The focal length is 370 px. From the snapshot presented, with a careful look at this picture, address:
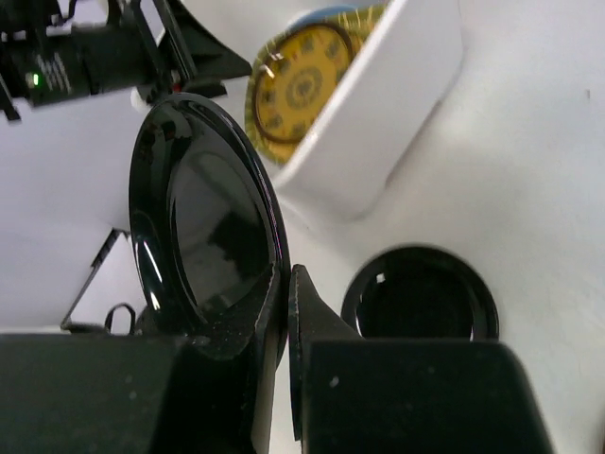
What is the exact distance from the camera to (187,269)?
0.715ft

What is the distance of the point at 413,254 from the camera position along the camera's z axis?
36.4 centimetres

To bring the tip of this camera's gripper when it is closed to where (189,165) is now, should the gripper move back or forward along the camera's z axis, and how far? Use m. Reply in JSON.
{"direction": "forward", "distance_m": 0.045}

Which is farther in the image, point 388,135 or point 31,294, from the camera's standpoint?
point 31,294

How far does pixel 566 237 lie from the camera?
0.308 meters

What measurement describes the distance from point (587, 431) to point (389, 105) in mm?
294

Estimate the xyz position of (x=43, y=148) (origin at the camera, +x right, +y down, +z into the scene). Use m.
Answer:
(-0.417, -0.136, 0.590)

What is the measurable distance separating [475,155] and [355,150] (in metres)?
0.137

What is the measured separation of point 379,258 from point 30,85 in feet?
1.122

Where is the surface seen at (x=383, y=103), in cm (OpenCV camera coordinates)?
(6.8, -10.9, 31.2)

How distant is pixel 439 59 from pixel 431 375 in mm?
377

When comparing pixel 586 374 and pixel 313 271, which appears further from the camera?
pixel 313 271

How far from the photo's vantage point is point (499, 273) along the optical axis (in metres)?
0.330

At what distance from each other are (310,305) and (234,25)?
534mm

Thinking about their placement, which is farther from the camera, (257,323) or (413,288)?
(413,288)

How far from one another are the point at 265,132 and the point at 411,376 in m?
0.452

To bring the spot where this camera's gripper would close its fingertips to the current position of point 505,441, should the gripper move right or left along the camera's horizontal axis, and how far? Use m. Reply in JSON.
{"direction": "right", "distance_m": 0.022}

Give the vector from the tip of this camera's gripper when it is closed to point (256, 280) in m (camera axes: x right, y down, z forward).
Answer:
(-0.016, 0.007, 0.030)

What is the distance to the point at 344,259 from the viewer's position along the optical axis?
428 mm

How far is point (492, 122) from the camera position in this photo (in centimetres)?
37.0

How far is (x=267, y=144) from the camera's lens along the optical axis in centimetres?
45.2

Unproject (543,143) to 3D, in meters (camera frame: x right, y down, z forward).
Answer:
(0.222, -0.082, 0.338)

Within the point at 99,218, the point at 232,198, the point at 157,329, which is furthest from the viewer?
the point at 99,218

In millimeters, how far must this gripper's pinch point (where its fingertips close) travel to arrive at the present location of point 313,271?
302

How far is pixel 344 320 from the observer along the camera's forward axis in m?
0.387

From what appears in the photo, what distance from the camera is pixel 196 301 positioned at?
21.8 cm

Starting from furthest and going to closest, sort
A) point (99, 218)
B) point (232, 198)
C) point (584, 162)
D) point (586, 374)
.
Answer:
point (99, 218) → point (584, 162) → point (586, 374) → point (232, 198)
